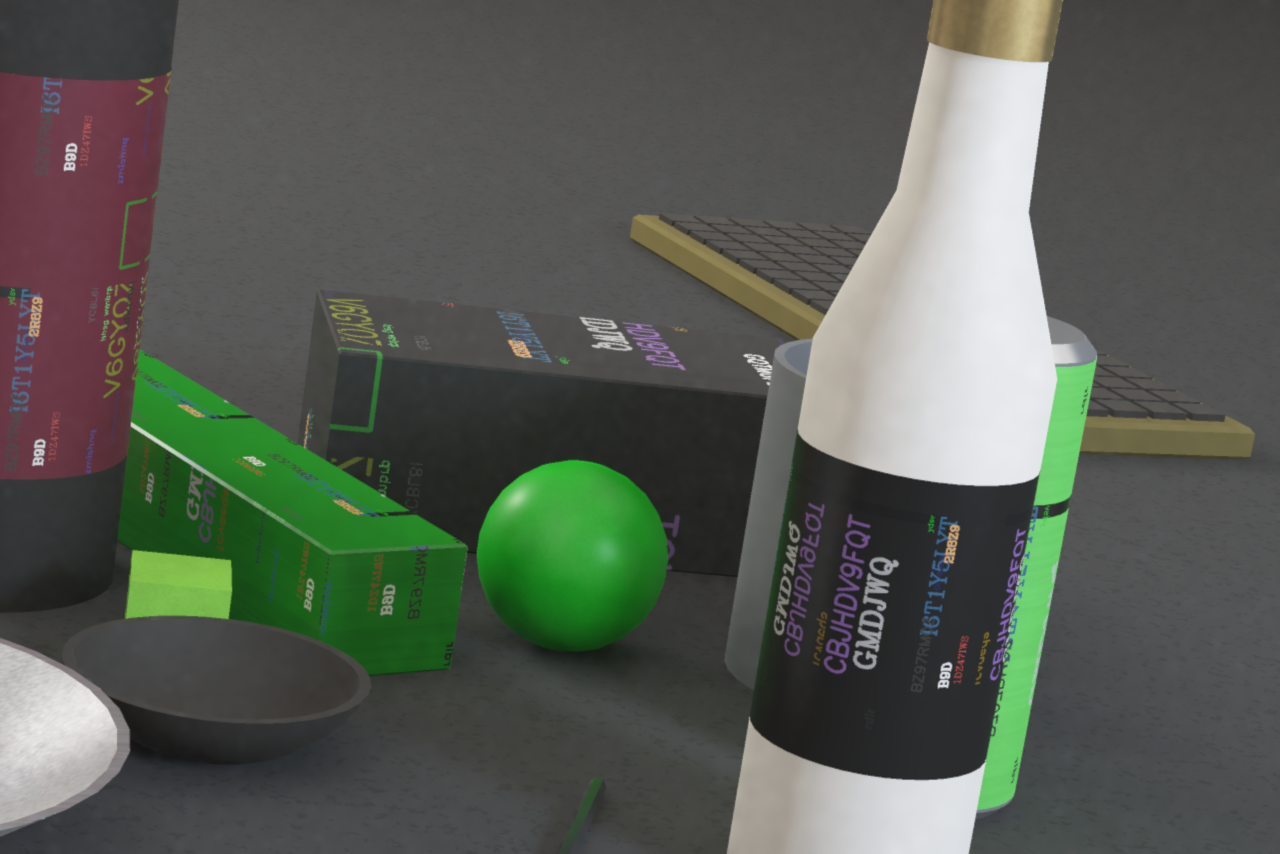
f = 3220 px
1. Depth reading at the bowl at pixel (x=219, y=685)? No need to be exact.
87 cm
2. Tell me the distance from the viewpoint to point (x=1065, y=563). No need to be exact.
114 cm
3. Is the ball at pixel (x=572, y=556) nearer the camera than point (x=1130, y=591), or is it the reverse?
The ball at pixel (x=572, y=556)
4. Give the depth of point (x=314, y=626) relative to the camera. No need to be exact.
90 cm
5. How much distance lies between the ball at pixel (x=572, y=556) and point (x=1065, y=563), point to point? No need to be exact.
27 cm
6. From where this photo was taken, how far away is point (x=290, y=432)? No need to be exact.
115 cm
7. Range to the box at pixel (x=287, y=529)? No need to be exact.
91 cm
